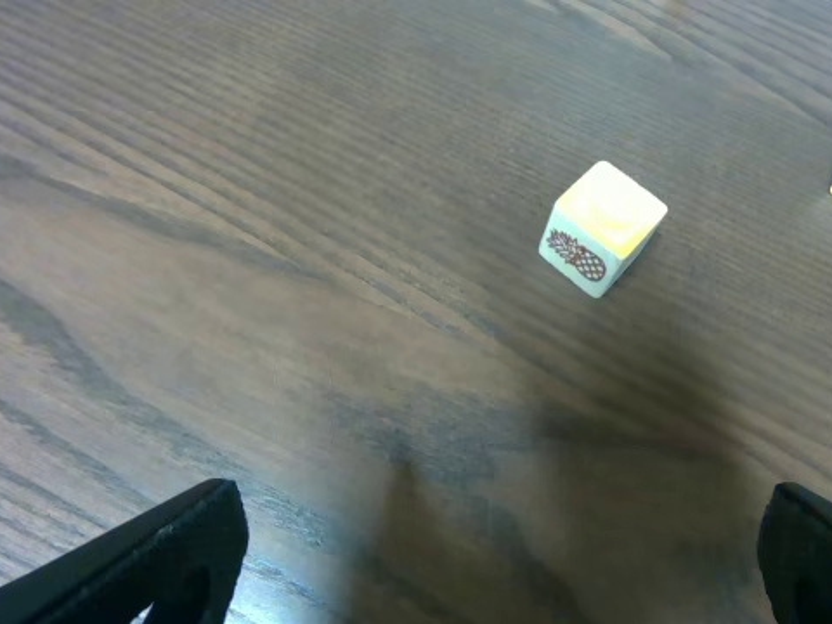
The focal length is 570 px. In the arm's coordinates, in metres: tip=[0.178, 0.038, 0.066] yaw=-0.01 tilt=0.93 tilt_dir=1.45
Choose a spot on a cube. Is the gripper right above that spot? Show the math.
Cube: at (607, 214)
Where the gripper would land: (456, 546)
Offset right in the image ~ 0.043 m
Offset up in the image ~ 0.098 m
Image right, in the arm's axes = (cos(yaw), sin(yaw)) = (cos(-0.01), sin(-0.01)) = (1.000, -0.010)
Image up, in the arm's axes = (-sin(yaw), cos(yaw)) = (0.010, 1.000)
Move = offset right * image right + offset up * image up = 0.043 * (1.000, -0.010) + 0.098 * (0.010, 1.000) = (0.044, 0.098) m
Target = tip + move = (0.178, 0.038) + (0.044, 0.098) = (0.222, 0.136) m
Length of the move = sqrt(0.044**2 + 0.098**2) = 0.107 m
Lined up (within 0.02 m)? 0.107 >= 0.02, so no
